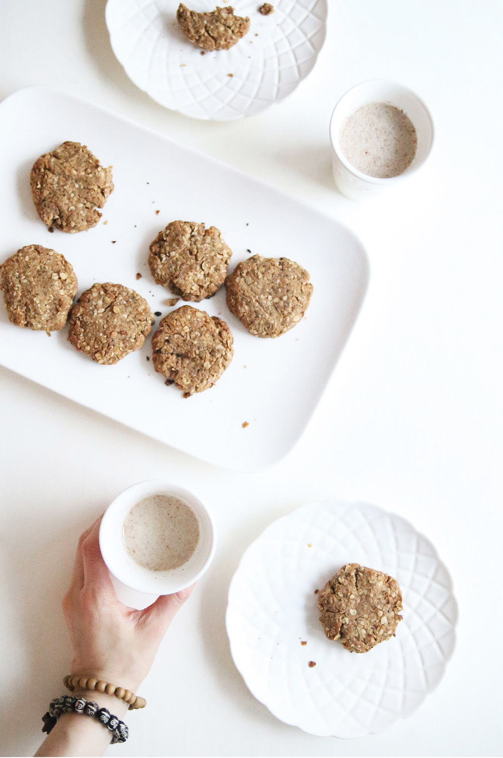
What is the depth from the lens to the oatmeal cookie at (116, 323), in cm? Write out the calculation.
Opposite edges: (132, 289), (87, 354)
Physical size across the view ≈ 6.6 cm
Size in the image = sqrt((132 - 87)^2 + (354 - 289)^2) = 79 px
Focal length ≈ 950 px
Distance from the camera = focal length * physical size / size in the image = 950 * 6.6 / 79 = 79.4 cm
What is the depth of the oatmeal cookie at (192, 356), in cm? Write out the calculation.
Opposite edges: (216, 317), (166, 383)
Physical size across the view ≈ 6.9 cm
Size in the image = sqrt((216 - 166)^2 + (383 - 317)^2) = 83 px
Distance from the camera = focal length * physical size / size in the image = 950 * 6.9 / 83 = 79.0 cm
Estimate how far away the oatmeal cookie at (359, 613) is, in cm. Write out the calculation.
Opposite edges: (358, 564), (358, 653)
Physical size across the view ≈ 7.3 cm
Size in the image = 653 - 564 = 89 px
Distance from the camera = focal length * physical size / size in the image = 950 * 7.3 / 89 = 77.9 cm
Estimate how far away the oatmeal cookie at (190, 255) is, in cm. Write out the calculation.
Opposite edges: (148, 255), (231, 255)
Physical size across the view ≈ 7.0 cm
Size in the image = 231 - 148 = 83 px
Distance from the camera = focal length * physical size / size in the image = 950 * 7.0 / 83 = 80.1 cm
